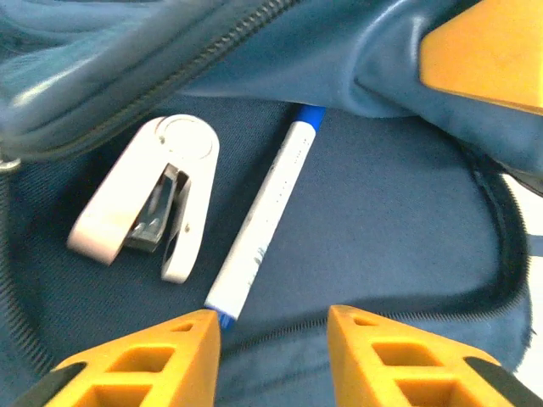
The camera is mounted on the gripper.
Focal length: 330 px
Operator: Depth to the surface at (232, 281), please.
[A] 11 in
[B] 24 in
[C] 5 in
[D] 2 in
Robot: [C]
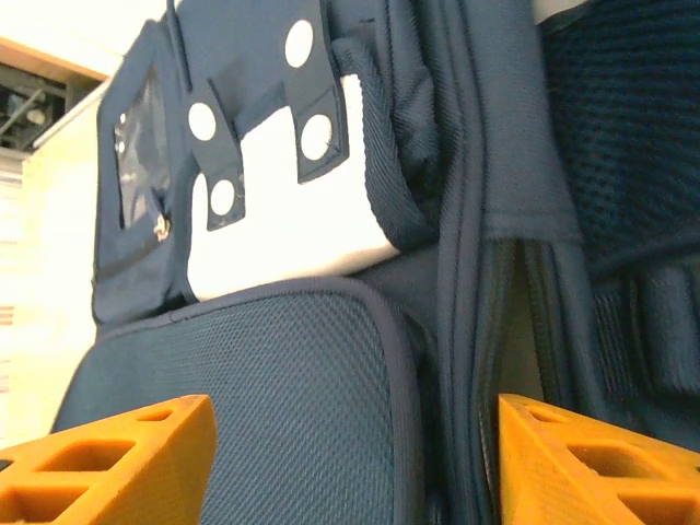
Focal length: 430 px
Operator: Depth to the surface at (22, 370), please.
[A] 24 in
[B] 14 in
Robot: [A]
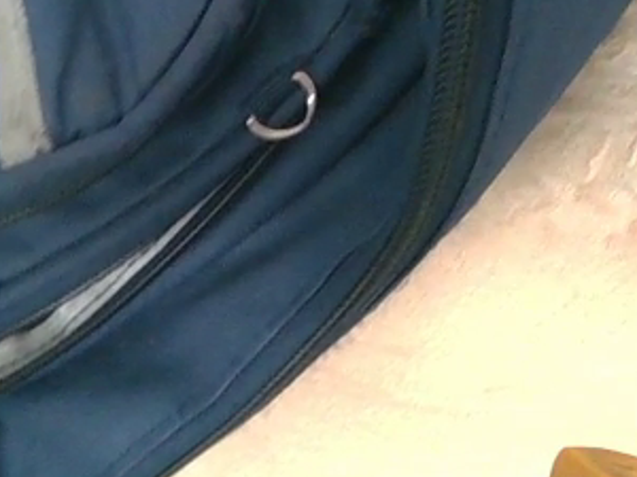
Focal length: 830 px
Operator: Depth to the surface at (587, 28), please.
[A] 12 in
[B] 5 in
[C] 8 in
[D] 18 in
Robot: [B]
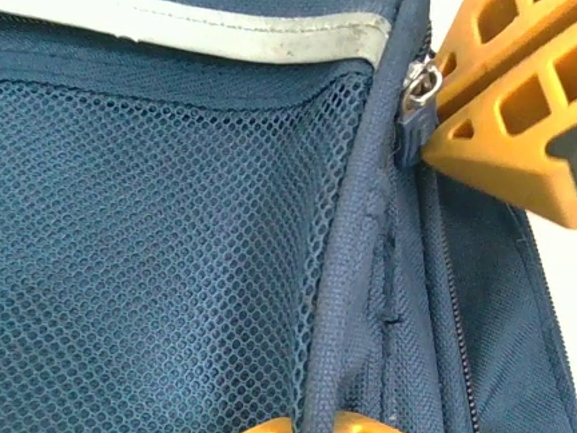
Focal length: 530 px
Operator: Depth to the surface at (58, 153), please.
[A] 11 in
[B] 5 in
Robot: [B]
